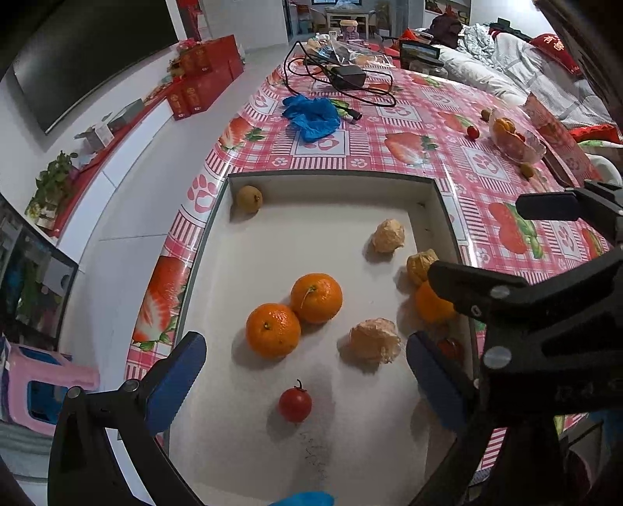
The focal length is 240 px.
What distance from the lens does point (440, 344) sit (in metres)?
0.15

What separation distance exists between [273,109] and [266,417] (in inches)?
17.06

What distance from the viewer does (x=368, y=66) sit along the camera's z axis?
45.3 cm

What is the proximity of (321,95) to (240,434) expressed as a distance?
51.6cm

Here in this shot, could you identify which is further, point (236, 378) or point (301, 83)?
point (301, 83)

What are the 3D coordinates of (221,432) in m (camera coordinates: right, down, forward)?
(-0.063, 0.126, 0.140)

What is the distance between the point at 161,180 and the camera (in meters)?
1.17

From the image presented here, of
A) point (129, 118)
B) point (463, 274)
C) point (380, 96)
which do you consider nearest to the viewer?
point (463, 274)

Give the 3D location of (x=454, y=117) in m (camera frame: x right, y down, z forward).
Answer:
(0.285, -0.283, 0.324)

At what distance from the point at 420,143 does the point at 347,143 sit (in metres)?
0.11

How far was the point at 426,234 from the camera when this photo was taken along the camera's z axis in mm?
208

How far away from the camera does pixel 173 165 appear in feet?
4.03

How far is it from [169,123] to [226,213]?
2087mm

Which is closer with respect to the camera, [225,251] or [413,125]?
[225,251]

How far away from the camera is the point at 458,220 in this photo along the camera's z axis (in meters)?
0.21

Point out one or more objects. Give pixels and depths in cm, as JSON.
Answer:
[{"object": "cherry tomato", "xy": [295, 404], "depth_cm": 13.2}, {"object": "tray", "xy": [331, 175], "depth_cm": 21.4}]

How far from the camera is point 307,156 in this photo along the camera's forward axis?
10.98 inches

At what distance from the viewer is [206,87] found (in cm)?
152.4
